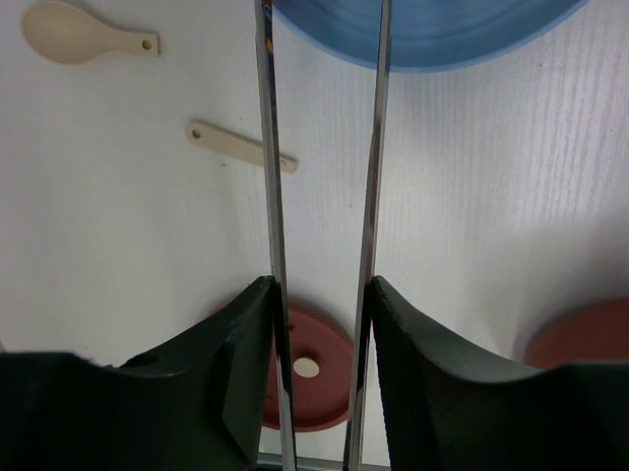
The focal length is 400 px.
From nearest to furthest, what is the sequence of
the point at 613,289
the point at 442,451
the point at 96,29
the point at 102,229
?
the point at 442,451
the point at 96,29
the point at 613,289
the point at 102,229

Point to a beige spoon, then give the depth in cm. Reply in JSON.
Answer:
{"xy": [79, 34], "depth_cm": 22.8}

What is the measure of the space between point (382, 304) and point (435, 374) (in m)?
0.057

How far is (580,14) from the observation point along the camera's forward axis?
19.1cm

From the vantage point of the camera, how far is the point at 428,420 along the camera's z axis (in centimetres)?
6.8

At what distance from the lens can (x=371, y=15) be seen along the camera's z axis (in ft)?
0.654

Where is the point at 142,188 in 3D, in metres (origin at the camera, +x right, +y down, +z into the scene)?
(-0.122, -0.033, 0.281)

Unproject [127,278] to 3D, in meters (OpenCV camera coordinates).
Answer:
(-0.153, 0.035, 0.324)

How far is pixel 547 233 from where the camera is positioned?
245mm

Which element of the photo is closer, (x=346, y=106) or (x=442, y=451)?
(x=442, y=451)

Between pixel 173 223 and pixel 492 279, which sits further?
pixel 173 223

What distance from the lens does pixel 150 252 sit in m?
0.307

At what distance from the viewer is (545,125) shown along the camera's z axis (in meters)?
0.216

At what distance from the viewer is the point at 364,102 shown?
8.98 inches

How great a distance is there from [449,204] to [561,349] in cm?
11.8

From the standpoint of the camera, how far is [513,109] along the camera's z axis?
21.6 centimetres

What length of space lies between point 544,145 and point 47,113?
0.315 metres

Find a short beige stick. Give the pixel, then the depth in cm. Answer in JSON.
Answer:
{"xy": [243, 145], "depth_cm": 24.9}

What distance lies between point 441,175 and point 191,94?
161mm
